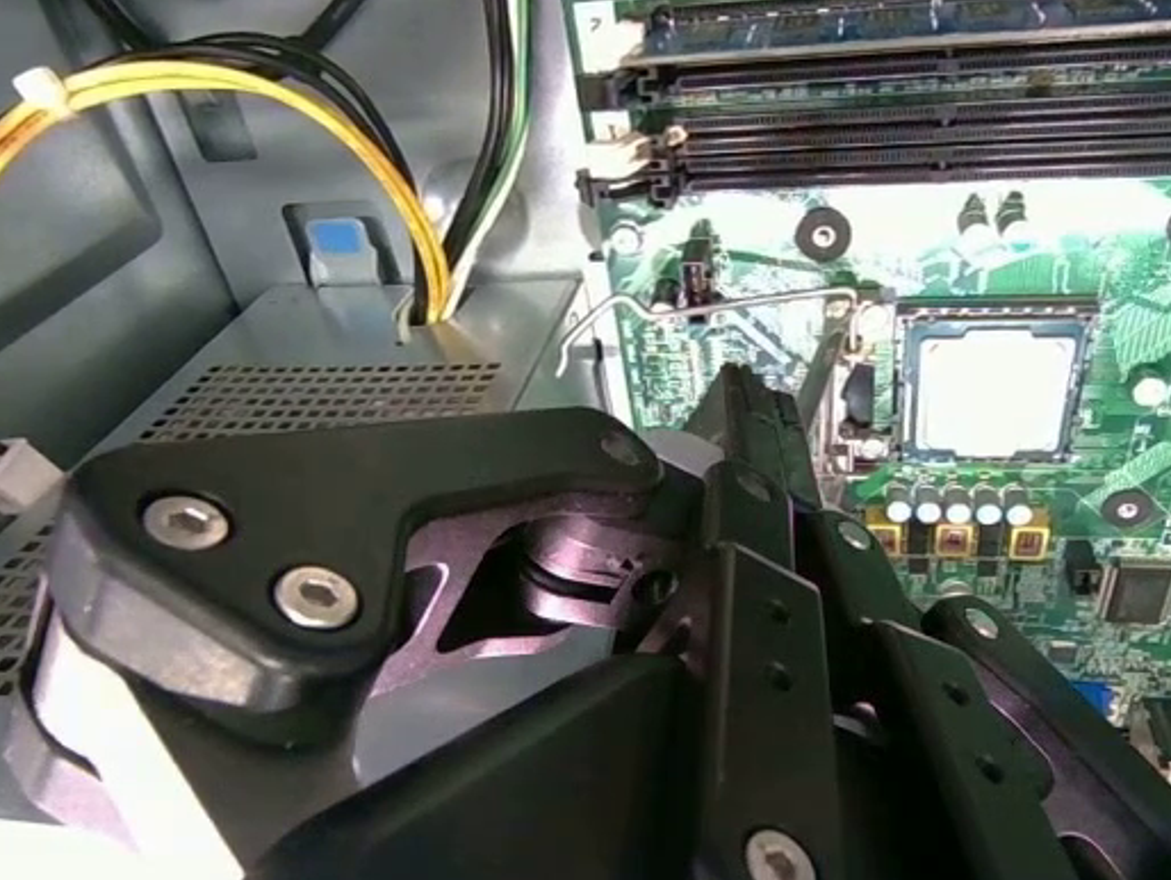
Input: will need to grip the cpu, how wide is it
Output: 3.8 cm
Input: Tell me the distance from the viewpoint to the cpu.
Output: 20.4 cm
